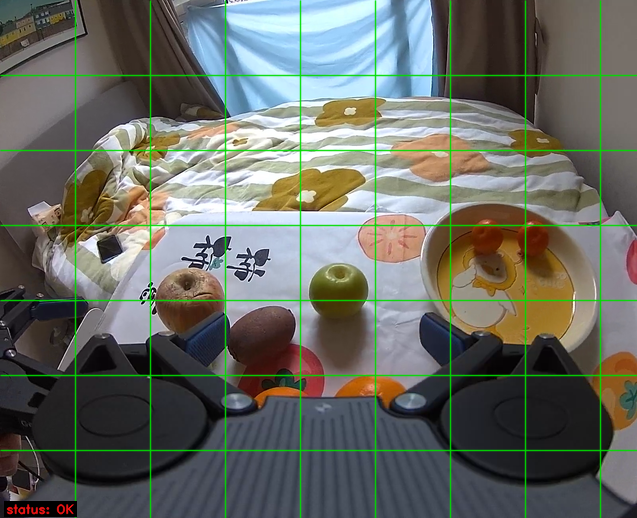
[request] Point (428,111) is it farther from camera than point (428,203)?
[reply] yes
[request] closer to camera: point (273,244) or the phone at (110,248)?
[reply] Point (273,244), it seems.
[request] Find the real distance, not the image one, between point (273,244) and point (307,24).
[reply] Best guess: 141.5cm.
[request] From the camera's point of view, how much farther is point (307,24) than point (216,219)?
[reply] Point (307,24) sits 78.3cm further back.
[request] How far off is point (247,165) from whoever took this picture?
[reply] Around 95.1cm.
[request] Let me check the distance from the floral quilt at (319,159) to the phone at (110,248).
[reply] My estimate is 71.9cm.
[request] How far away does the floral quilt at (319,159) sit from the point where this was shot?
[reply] 87.8cm.
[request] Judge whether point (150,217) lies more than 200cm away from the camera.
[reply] no
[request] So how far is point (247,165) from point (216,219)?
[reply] Close to 57.5cm.
